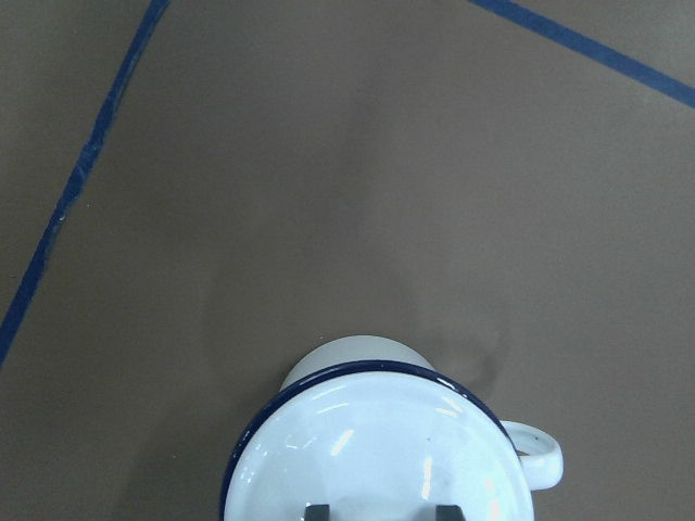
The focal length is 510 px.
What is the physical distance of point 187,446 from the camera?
0.277 metres

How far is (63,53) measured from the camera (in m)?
0.276

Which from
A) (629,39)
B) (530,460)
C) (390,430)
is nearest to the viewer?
(390,430)

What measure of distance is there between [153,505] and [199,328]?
101mm

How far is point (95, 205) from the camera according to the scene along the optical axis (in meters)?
0.277

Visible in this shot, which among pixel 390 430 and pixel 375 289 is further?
pixel 375 289

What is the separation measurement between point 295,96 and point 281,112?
0.012 metres

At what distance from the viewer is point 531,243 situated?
27.5 cm

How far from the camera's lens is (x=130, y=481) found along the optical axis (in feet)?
0.909

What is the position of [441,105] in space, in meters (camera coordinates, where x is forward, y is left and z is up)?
(0.275, -0.051, 0.086)

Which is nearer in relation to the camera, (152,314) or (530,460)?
(530,460)

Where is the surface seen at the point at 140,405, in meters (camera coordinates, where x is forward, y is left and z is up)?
(0.277, 0.114, -0.078)

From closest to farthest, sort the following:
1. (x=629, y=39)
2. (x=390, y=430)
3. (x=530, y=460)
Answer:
(x=390, y=430) < (x=530, y=460) < (x=629, y=39)

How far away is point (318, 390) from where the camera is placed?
17.2 cm

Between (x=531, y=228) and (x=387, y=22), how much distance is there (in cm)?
13.7

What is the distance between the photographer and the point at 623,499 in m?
0.277

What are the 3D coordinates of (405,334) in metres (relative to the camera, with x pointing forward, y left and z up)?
(0.276, -0.031, -0.039)

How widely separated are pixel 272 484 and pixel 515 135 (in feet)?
0.700

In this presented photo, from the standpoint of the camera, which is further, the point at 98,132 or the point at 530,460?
the point at 98,132

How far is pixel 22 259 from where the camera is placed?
0.277 m

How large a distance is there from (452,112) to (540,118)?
48mm

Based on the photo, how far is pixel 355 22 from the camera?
275mm

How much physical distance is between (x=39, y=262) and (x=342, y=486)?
0.705 feet
